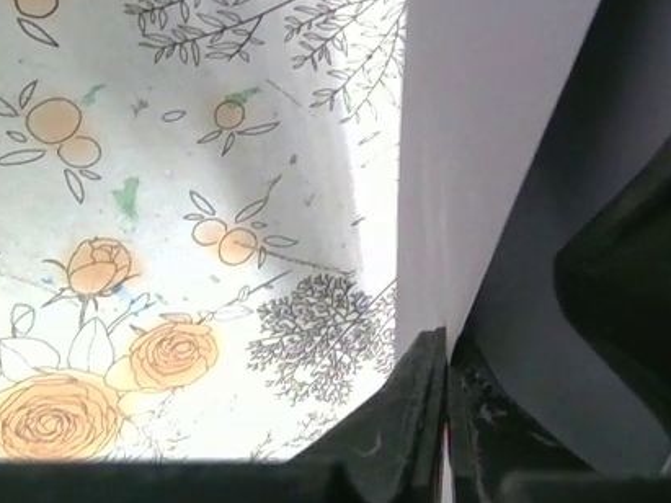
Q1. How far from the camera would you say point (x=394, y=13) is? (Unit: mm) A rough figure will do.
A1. Approximately 201mm.

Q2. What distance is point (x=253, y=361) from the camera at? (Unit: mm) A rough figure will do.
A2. Approximately 248mm.

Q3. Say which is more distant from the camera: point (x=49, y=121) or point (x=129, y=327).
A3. Point (x=129, y=327).

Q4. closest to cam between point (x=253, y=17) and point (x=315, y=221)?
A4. Point (x=253, y=17).

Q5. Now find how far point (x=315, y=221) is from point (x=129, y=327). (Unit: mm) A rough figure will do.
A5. Approximately 65mm.

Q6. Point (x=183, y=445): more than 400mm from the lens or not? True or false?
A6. False.

